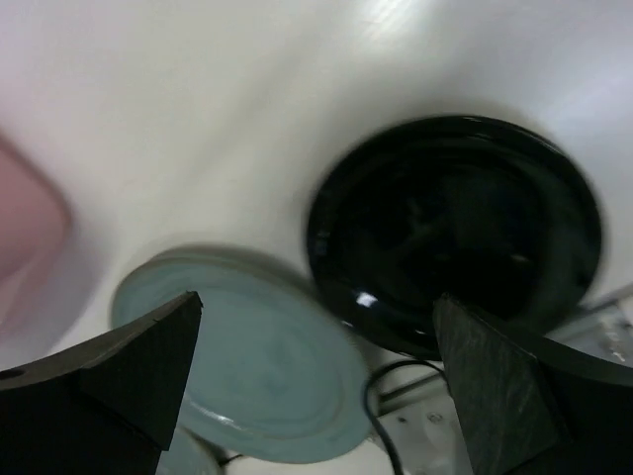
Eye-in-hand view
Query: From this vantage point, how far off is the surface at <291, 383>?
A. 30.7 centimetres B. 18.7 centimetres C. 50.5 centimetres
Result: A. 30.7 centimetres
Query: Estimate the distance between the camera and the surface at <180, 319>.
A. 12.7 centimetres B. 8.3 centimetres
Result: A. 12.7 centimetres
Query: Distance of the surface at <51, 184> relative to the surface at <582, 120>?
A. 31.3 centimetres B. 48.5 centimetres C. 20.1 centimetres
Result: A. 31.3 centimetres
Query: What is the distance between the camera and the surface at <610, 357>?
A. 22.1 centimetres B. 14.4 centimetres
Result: A. 22.1 centimetres
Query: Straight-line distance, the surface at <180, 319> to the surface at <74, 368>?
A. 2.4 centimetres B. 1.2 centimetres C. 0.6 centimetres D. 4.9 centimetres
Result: D. 4.9 centimetres
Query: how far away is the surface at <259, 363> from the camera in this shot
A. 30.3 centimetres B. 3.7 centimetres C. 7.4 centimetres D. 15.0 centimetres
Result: A. 30.3 centimetres
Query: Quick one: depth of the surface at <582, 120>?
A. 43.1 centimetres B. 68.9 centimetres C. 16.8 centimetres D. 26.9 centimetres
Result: C. 16.8 centimetres
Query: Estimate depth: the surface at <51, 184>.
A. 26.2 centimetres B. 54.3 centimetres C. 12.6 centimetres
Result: A. 26.2 centimetres
